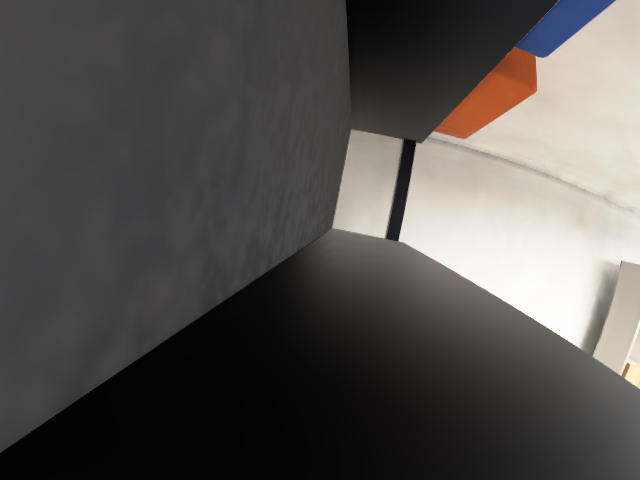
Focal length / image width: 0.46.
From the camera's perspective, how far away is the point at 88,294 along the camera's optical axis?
76 millimetres

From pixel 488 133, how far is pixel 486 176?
16.28 inches

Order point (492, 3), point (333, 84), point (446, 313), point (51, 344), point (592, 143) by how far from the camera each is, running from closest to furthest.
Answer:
point (51, 344) < point (446, 313) < point (492, 3) < point (333, 84) < point (592, 143)

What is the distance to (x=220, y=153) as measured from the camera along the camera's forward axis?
155mm

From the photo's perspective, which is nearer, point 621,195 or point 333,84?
point 333,84

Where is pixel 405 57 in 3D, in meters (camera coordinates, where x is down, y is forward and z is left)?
(-0.430, 0.580, -0.201)

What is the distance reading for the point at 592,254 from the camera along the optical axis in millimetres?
1572

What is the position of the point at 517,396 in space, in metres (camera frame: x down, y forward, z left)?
(0.089, 0.123, -0.112)

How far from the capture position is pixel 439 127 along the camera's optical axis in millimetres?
1046

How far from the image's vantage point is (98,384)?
0.080 m

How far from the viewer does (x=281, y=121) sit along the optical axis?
0.253 meters

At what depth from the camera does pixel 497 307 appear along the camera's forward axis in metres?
0.334

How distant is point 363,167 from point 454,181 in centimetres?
58.0

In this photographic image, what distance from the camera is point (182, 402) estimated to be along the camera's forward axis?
0.090 metres

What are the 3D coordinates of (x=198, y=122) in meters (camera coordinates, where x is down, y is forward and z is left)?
(-0.056, 0.124, 0.058)

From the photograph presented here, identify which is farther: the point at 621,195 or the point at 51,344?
the point at 621,195

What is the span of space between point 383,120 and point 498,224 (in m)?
1.134

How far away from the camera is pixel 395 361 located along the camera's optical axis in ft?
0.524

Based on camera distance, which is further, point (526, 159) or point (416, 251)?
point (526, 159)

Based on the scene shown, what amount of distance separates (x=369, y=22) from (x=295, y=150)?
1.259 ft

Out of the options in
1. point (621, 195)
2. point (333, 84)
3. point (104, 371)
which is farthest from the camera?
point (621, 195)

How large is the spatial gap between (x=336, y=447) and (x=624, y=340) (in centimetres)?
240.5

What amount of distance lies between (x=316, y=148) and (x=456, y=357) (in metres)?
0.392
